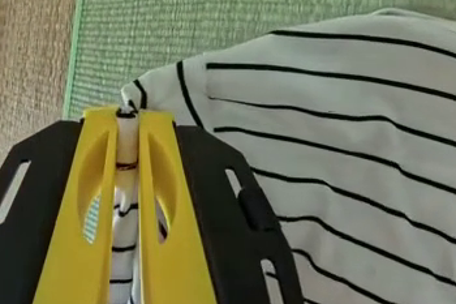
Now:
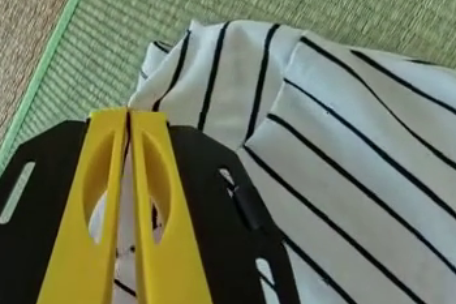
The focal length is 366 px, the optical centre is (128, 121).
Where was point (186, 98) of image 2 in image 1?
hidden
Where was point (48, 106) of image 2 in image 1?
hidden
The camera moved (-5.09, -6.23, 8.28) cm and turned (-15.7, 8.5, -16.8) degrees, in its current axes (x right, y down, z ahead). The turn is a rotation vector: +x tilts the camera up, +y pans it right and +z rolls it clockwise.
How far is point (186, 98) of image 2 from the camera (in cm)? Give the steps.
In image 1: hidden, so can't triangulate
Estimated depth: about 19.2 cm
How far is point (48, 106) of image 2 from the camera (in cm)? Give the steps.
In image 1: hidden, so can't triangulate
Estimated depth: about 28.4 cm
